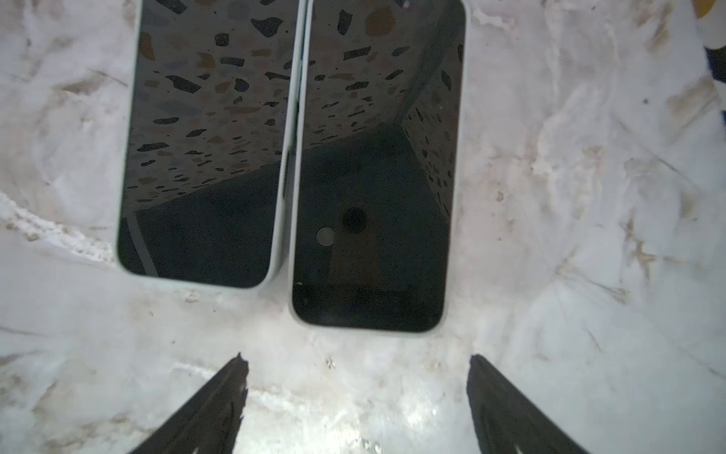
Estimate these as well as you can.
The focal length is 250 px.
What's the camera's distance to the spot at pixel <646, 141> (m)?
~0.129 meters

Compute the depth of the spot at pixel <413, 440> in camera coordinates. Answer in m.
~0.126 meters

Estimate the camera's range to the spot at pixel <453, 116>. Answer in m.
~0.115 meters

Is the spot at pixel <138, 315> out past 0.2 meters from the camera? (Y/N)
N

